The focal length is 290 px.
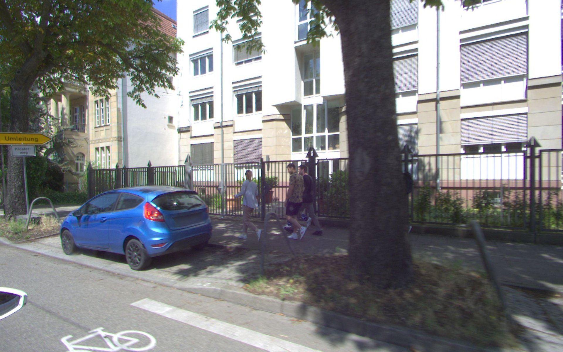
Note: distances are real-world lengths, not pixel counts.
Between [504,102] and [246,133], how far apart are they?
1241 centimetres

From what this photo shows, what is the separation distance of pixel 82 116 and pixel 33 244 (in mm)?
24257

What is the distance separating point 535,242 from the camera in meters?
6.14

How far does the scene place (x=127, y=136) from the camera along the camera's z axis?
2476 cm

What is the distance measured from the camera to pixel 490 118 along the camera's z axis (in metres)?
11.4

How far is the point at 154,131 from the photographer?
26953 millimetres

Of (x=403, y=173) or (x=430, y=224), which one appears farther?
(x=430, y=224)

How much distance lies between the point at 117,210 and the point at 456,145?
12380 mm

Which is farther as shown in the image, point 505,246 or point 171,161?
point 171,161

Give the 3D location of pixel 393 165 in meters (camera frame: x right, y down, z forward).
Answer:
(1.36, -0.18, 3.49)

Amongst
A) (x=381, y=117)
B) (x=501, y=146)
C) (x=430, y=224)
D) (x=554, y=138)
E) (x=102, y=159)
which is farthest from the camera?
(x=102, y=159)

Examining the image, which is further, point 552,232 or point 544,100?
point 544,100

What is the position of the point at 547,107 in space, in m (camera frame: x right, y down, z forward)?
(9.71, -2.59, 10.53)

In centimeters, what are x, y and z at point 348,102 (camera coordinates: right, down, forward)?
(86, -99, 373)

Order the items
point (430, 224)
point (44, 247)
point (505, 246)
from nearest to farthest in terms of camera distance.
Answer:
point (505, 246) < point (44, 247) < point (430, 224)

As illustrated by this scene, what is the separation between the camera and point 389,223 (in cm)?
348

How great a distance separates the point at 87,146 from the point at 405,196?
97.7ft

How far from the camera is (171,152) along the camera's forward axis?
93.9ft

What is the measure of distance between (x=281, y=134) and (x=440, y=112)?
792 centimetres

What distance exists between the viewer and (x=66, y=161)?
24689mm

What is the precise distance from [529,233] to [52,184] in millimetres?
30748

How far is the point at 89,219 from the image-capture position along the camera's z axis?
5956 mm

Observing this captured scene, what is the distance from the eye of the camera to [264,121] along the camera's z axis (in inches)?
657
